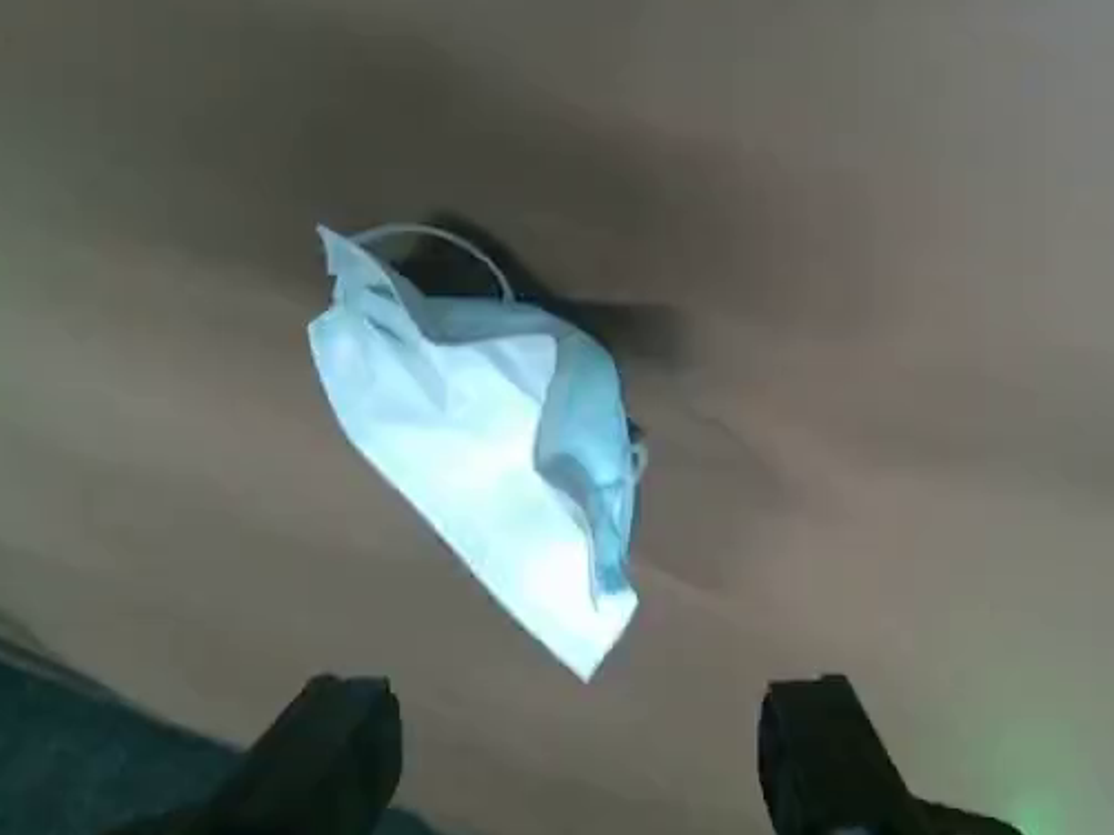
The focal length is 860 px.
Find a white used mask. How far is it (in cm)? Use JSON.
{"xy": [484, 407], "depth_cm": 27.4}
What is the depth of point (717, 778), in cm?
47.6
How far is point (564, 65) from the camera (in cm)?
23.0
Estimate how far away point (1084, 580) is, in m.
0.301
